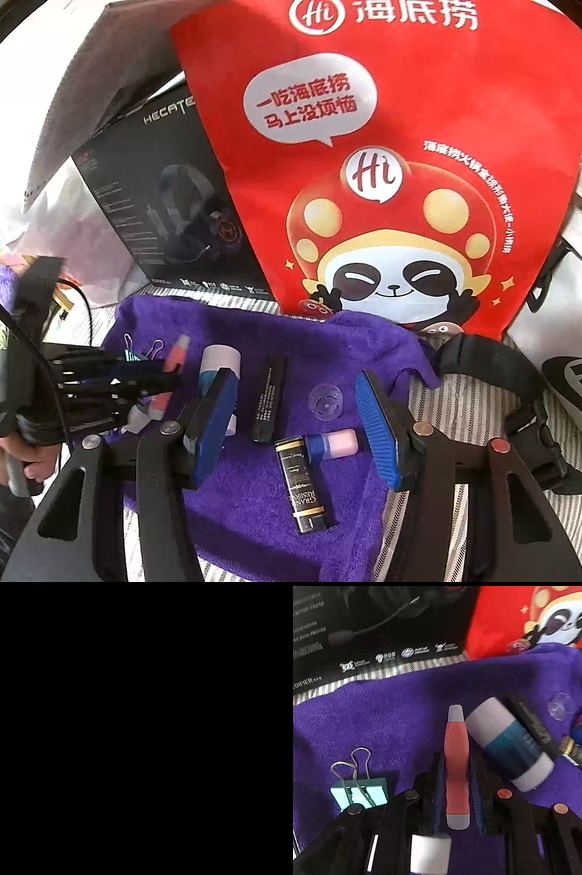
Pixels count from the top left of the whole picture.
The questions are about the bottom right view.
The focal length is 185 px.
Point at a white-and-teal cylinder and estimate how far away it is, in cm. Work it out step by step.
Pixel: (507, 743)
Endpoints: (491, 760), (526, 729)
Apparent span = √((526 - 491)² + (760 - 729)²) = 47 px
Real span ≈ 3.6 cm
Depth = focal length · real span / apparent span = 185 · 3.6 / 47 = 14.2 cm
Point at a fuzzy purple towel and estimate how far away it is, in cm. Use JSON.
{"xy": [399, 713], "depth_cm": 15.0}
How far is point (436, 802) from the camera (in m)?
0.077
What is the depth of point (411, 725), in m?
0.155
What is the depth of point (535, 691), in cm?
19.7
